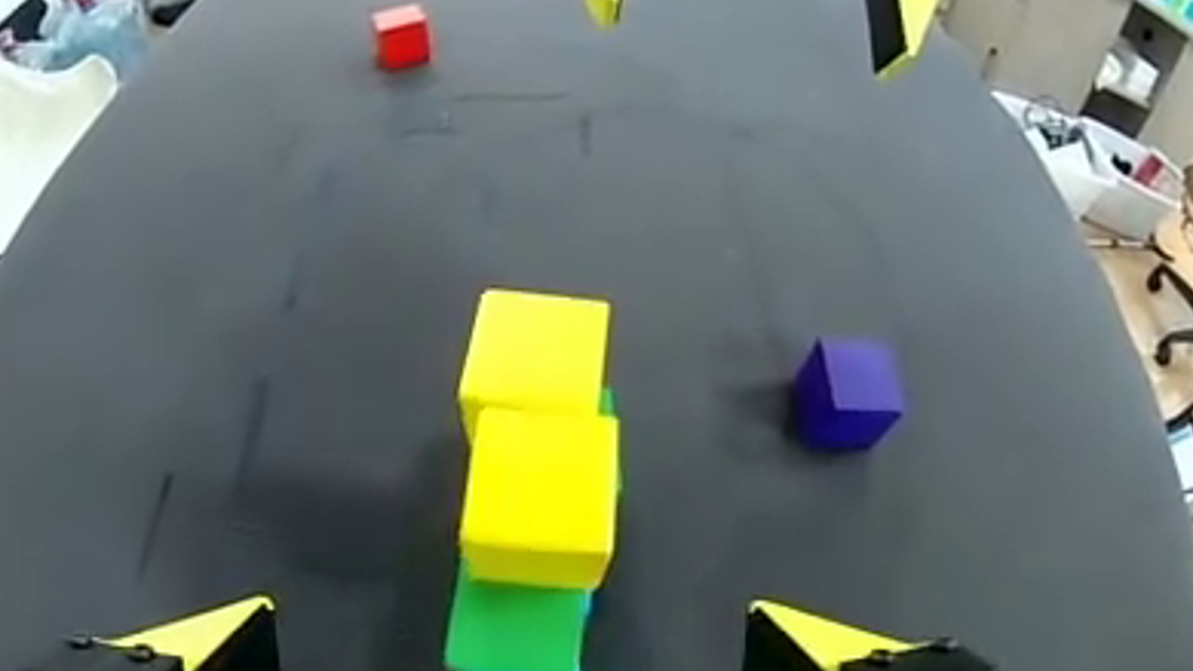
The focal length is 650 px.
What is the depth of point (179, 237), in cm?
30.0
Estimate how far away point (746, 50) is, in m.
0.381
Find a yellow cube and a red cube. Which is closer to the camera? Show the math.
Yellow cube: pixel (535, 528), depth ~ 12.5 cm
Red cube: pixel (400, 26), depth ~ 34.9 cm
Comparison: 12.5 < 34.9
Answer: yellow cube
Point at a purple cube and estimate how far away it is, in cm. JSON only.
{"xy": [851, 405], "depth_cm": 20.3}
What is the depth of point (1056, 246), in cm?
28.6
